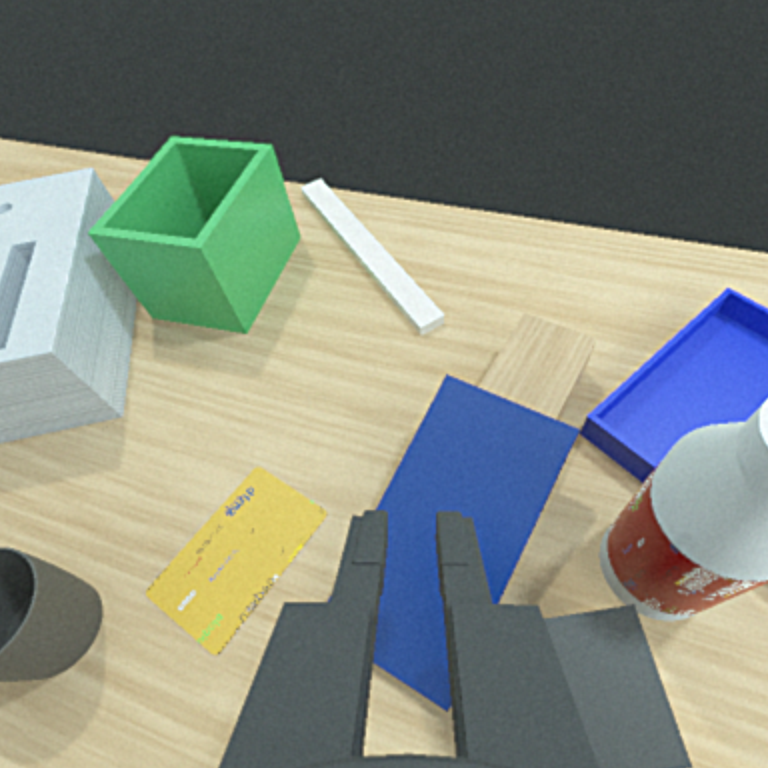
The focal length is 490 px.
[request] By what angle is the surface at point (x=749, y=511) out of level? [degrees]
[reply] ~62 deg
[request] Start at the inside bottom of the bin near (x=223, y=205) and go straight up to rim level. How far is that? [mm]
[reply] ~66 mm
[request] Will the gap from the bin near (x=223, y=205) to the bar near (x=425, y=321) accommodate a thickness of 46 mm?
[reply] no
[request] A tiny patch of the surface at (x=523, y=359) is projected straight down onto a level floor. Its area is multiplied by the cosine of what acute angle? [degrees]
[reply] ~0 deg
